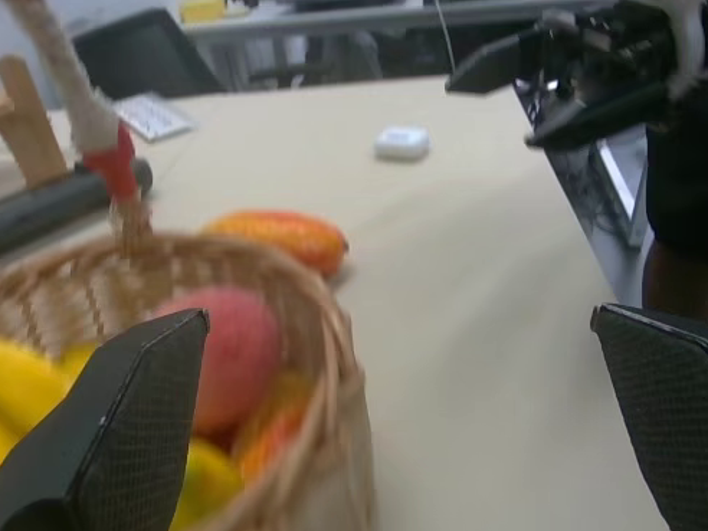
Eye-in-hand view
- depth from camera for the spot at pixel 384,161
Give it in millimeters. A rough figure will do.
- It's 577mm away.
- depth from camera for the spot at pixel 321,487
Give it in millimeters. A rough figure will do.
- It's 161mm away.
- depth from camera for the spot at pixel 514,373
Give it in millimeters. A rough figure will do.
- It's 320mm away.
- depth from camera for the spot at pixel 156,433
Give it in millimeters. A rough figure will do.
- It's 74mm away.
- depth from camera for the spot at pixel 466,281
Give it in millimeters. A rough figure will do.
- It's 398mm away.
- depth from camera for the spot at pixel 28,334
Give it in millimeters. A rough figure will do.
- It's 276mm away.
- Report the point-to-point distance between the spot at pixel 156,433 and the spot at pixel 466,281. Give it in millimeters. A rough figure will do.
- The distance is about 341mm.
- What is the depth value of the spot at pixel 560,223, in millimeters? A rough figure will do.
- 463mm or so.
